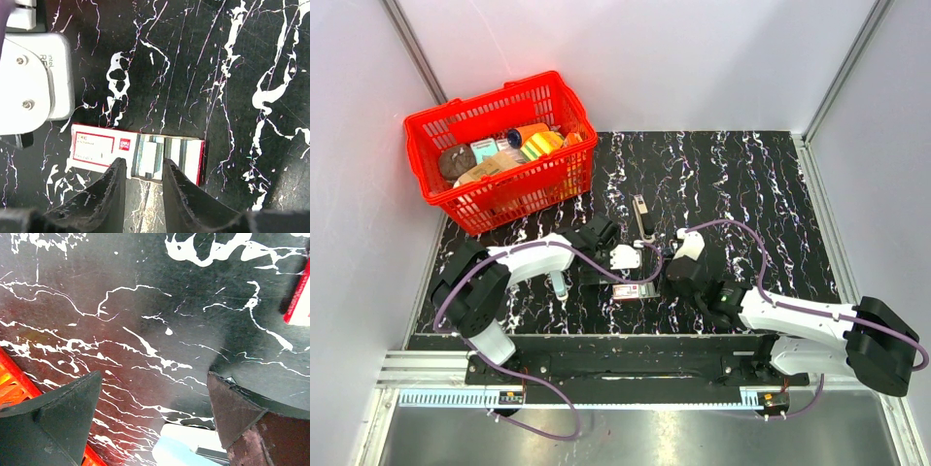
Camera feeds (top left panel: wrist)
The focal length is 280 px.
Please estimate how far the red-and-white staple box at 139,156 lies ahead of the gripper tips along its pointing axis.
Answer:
Approximately 5.2 centimeters.
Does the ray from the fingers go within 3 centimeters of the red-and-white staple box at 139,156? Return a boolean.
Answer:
false
